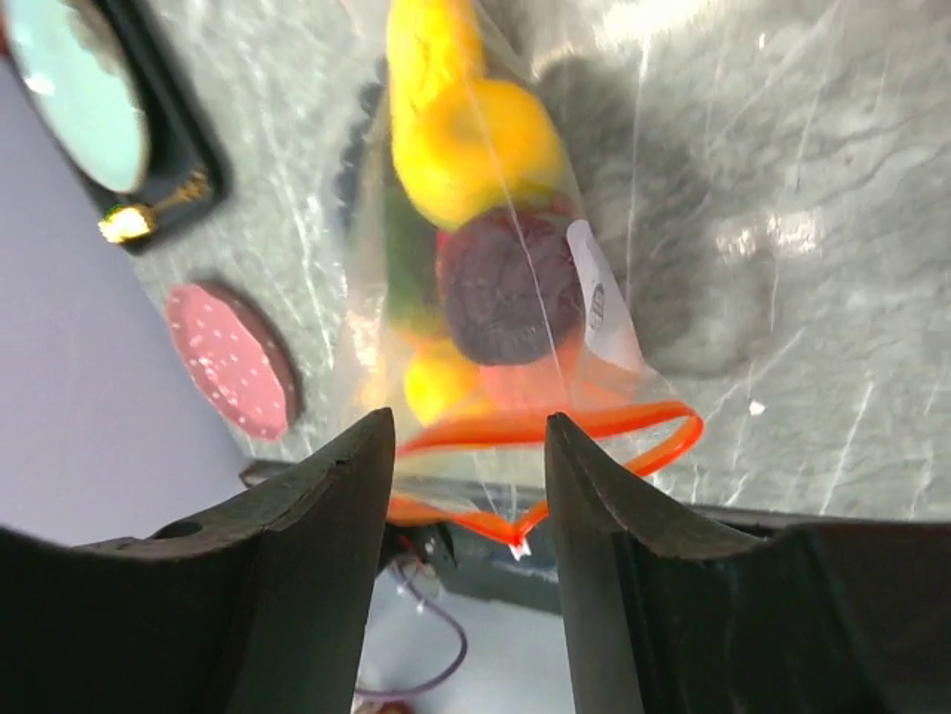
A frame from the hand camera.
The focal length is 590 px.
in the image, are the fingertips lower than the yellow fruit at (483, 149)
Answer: yes
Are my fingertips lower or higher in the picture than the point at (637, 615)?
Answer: higher
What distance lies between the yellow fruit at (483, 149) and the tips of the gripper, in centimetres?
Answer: 14.3 centimetres
